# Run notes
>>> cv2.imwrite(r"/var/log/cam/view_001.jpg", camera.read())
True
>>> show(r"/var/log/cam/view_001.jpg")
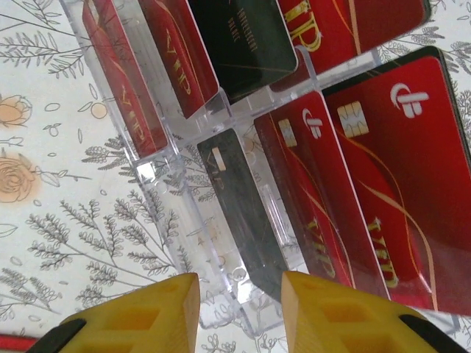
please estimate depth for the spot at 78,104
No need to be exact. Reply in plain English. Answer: 167 mm, roughly.
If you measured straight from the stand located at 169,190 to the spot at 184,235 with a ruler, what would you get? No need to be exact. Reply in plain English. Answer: Somewhere around 30 mm.
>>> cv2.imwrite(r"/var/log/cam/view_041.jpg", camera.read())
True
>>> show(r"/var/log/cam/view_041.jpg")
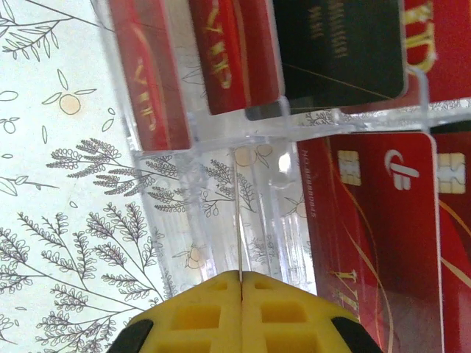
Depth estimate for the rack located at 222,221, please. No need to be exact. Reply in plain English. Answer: The rack located at 222,221 sits about 160 mm away.
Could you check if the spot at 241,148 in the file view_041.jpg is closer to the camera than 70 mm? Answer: Nope
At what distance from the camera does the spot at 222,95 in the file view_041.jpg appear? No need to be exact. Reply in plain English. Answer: About 109 mm from the camera.
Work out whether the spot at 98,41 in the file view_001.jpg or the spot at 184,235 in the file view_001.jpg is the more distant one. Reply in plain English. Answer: The spot at 184,235 in the file view_001.jpg, I'd say.
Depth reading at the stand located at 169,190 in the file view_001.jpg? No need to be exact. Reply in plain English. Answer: Close to 179 mm.
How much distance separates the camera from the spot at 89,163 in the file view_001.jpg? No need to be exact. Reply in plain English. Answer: Close to 170 mm.
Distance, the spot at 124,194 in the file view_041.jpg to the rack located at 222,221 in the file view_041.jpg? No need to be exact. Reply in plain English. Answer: It's about 53 mm.
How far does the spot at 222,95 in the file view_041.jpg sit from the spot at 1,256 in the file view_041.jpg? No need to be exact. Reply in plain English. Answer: Somewhere around 134 mm.
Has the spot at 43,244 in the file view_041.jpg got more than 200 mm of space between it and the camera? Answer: Nope
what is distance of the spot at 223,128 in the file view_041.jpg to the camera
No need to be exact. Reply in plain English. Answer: 147 mm, roughly.
